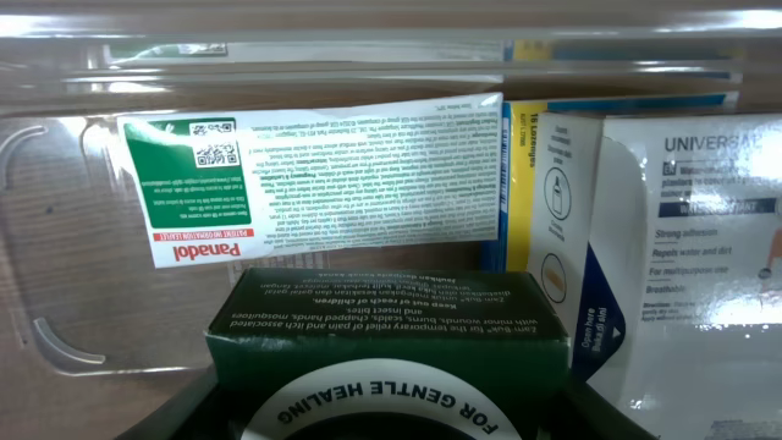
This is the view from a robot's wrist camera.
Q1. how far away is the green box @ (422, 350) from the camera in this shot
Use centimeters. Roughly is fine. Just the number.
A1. 7

